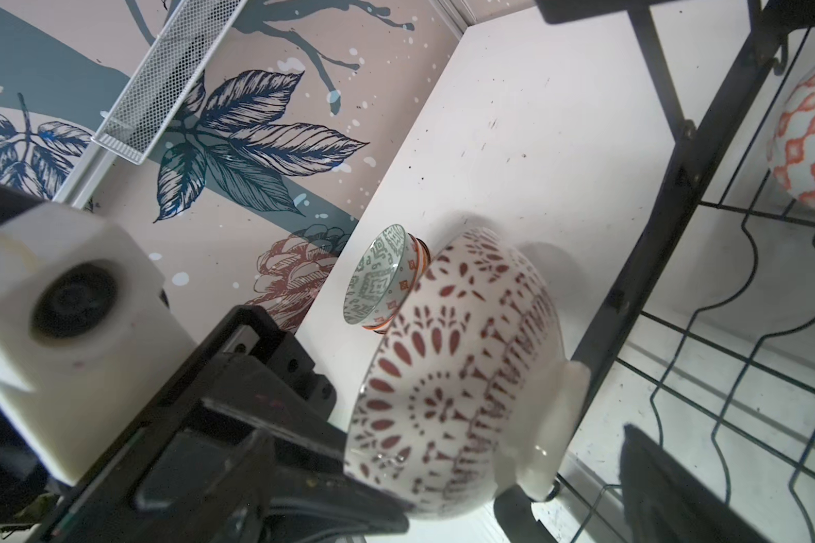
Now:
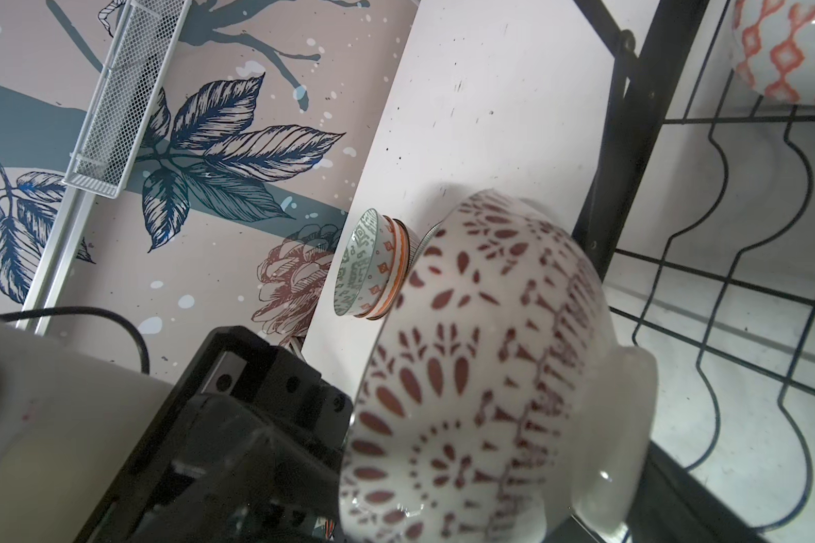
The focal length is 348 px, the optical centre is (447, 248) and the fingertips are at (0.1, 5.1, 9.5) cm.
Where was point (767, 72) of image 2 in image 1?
[805, 181]
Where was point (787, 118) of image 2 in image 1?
out of view
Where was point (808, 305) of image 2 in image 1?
out of view
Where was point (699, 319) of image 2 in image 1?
[717, 394]
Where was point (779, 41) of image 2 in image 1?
out of view
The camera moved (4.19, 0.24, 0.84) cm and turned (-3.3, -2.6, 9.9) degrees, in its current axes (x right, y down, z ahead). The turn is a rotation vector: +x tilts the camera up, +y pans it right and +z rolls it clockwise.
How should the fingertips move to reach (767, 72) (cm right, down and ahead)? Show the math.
Match in image 1: (805, 181)
Lens distortion: small
Corrected for the turn = (805, 181) rotated by (3.3, 2.6, -9.9) degrees = (826, 90)
Parallax in x = 826 - 767 = 59 px
Pixels from centre = 826 - 447 = 379 px
Depth = (focal length * move right - pixels from centre * move ahead) / parallax = (348 * 4.19 - 379 * 0.84) / 59 = (1458.12 - 318.36) / 59 = 1139.76 / 59 = 19.3 cm
Right of the camera ≈ 17.9 cm
Down from the camera ≈ -9.1 cm
From the fingertips = (right, down, depth) - fingertips = (17.9, -9.1, 19.3) - (0.1, 5.1, 9.5) = (17.8, -14.2, 9.8) cm
Between the fingers? no
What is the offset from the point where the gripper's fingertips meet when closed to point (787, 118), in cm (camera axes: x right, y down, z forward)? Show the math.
Match in image 1: out of view, so can't triangulate
Depth by eye ≈ 19.7 cm
Right of the camera ≈ 19.4 cm
Down from the camera ≈ -6.9 cm
From the fingertips = (right, down, depth) - fingertips = (19.4, -6.9, 19.7) - (0.1, 5.1, 9.5) = (19.3, -12.0, 10.2) cm
Between the fingers? no
